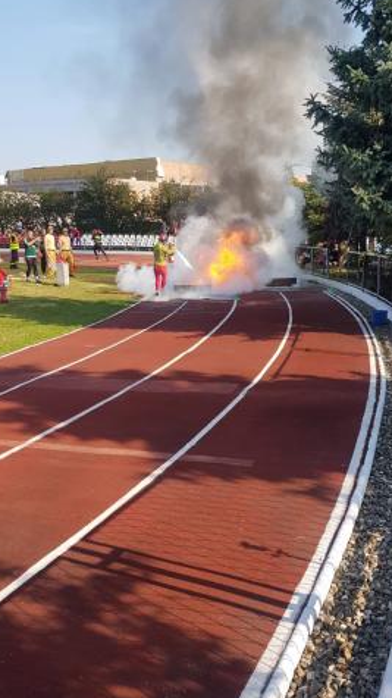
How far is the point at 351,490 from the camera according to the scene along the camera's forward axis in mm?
7366

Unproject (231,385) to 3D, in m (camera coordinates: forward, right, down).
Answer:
(12.15, 0.60, 0.63)

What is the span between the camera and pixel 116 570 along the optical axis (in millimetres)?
5748

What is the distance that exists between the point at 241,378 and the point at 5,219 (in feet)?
168

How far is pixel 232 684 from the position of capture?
4.33 meters

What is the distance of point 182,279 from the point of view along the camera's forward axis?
2781 centimetres

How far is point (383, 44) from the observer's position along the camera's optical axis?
48.6 ft

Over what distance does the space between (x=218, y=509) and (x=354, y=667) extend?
2577 millimetres

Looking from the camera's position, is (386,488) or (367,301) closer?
(386,488)

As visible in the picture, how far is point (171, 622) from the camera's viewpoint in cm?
500

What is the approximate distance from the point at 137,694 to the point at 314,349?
11.7 meters

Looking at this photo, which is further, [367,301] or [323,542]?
[367,301]

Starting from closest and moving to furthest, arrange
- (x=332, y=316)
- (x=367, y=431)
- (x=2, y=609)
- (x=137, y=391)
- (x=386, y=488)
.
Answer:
1. (x=2, y=609)
2. (x=386, y=488)
3. (x=367, y=431)
4. (x=137, y=391)
5. (x=332, y=316)

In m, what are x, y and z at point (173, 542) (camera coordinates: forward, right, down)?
(6.21, -0.19, 1.70)

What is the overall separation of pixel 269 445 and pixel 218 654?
4385mm

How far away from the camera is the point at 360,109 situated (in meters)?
15.4

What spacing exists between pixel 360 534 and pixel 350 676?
2.08m

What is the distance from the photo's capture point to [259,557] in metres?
5.91

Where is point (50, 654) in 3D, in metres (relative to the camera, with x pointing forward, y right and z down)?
(4.65, -0.96, 2.02)

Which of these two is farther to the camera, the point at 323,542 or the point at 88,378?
the point at 88,378

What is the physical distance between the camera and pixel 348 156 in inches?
574

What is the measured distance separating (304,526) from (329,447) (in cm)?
238

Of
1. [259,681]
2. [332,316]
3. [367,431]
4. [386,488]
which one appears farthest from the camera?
[332,316]
